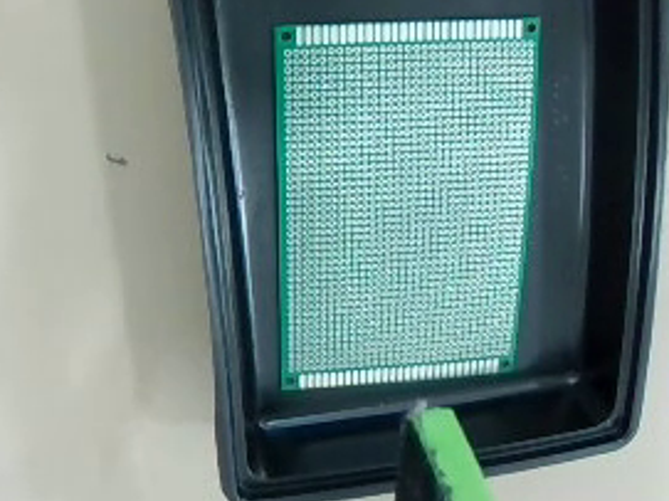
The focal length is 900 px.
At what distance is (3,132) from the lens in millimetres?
245

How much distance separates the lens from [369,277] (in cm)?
28.1

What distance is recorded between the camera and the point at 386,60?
253 mm

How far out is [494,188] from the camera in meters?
0.28

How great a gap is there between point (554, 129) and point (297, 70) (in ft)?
0.27

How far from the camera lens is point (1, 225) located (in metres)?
0.26

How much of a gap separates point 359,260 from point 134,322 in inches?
2.89

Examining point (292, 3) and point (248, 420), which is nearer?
point (292, 3)

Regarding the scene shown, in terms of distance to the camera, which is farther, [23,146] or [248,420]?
[248,420]

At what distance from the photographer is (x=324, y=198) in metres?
0.27

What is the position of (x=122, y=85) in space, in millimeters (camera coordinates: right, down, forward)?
(-60, -47, 245)

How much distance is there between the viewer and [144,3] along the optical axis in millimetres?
237

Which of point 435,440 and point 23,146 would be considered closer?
point 435,440

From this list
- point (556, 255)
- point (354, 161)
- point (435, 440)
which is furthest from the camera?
point (556, 255)

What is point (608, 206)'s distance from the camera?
272 millimetres

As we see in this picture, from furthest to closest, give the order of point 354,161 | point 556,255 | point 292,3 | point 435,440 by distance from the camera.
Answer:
point 556,255, point 354,161, point 292,3, point 435,440

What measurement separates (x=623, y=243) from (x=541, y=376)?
0.06 metres

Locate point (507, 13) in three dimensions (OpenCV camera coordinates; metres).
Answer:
(0.052, -0.068, 0.253)

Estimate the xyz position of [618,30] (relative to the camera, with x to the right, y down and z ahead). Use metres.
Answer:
(0.085, -0.061, 0.247)

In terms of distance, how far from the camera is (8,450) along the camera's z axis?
0.954ft

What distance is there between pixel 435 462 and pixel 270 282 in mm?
139

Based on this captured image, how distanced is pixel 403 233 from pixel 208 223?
0.07m

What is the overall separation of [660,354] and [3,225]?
0.768 feet
